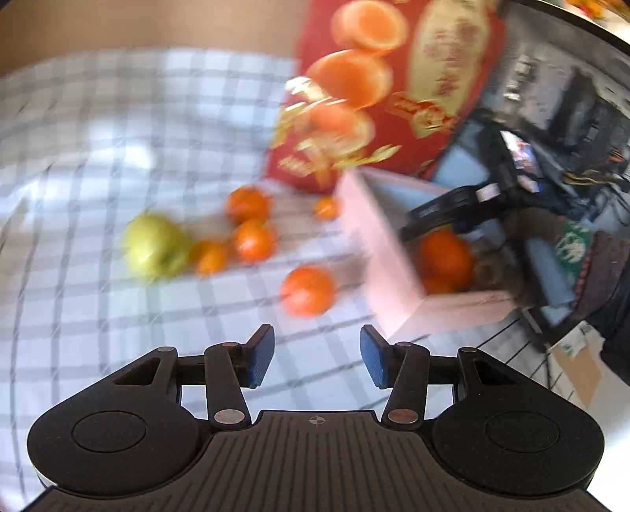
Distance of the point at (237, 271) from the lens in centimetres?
Approx. 27.0 centimetres
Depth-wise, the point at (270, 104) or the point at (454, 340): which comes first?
The point at (454, 340)
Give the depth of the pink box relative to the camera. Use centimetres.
Approx. 27.5 centimetres
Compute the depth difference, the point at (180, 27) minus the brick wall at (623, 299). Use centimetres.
There isn't a brick wall in this view.
